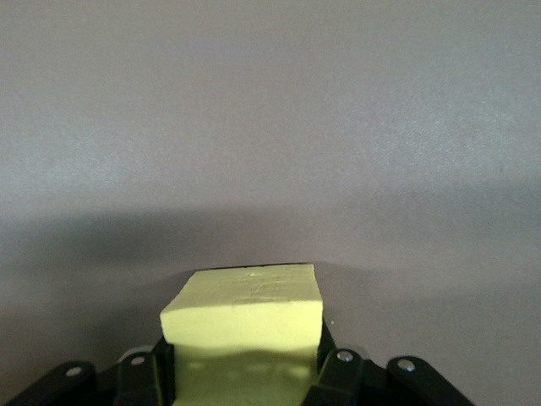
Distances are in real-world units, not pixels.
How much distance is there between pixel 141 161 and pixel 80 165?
0.04 metres

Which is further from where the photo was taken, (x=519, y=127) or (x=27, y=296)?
(x=27, y=296)

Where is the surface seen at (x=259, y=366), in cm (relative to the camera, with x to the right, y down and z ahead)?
(-0.5, 5.9, 11.8)

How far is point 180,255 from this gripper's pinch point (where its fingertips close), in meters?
0.06

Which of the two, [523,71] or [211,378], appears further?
[523,71]

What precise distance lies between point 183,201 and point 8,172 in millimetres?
107

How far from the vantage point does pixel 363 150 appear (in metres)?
0.18

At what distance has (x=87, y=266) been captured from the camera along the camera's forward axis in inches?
7.59

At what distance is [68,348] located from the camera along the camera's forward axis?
0.639 feet

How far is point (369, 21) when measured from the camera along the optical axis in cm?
17.6

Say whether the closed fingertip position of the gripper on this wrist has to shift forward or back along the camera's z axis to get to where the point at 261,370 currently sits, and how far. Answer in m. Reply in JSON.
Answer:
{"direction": "back", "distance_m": 0.046}

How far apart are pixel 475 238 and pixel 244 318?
139mm

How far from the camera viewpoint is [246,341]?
11.8cm

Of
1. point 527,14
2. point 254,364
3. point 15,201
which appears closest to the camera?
point 254,364

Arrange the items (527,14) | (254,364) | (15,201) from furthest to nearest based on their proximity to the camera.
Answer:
1. (15,201)
2. (527,14)
3. (254,364)

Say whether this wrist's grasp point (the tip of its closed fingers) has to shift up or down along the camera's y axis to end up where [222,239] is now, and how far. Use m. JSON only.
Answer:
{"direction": "up", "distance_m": 0.039}

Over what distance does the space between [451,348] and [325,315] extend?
7.4 centimetres

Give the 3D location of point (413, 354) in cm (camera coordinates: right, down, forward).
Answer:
(8.1, 8.6, 18.5)

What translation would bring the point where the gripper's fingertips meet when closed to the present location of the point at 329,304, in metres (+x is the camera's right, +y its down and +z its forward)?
(0.043, -0.002, 0.023)

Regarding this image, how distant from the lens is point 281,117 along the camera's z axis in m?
0.18

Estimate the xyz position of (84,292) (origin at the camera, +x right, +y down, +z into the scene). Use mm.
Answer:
(-112, 52, 193)

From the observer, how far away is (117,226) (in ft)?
0.63

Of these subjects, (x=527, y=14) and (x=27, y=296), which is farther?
(x=27, y=296)

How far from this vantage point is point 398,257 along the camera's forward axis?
0.600 feet

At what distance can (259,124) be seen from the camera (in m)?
0.18

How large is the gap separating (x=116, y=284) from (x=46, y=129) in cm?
9.9

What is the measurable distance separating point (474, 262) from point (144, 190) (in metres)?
0.19
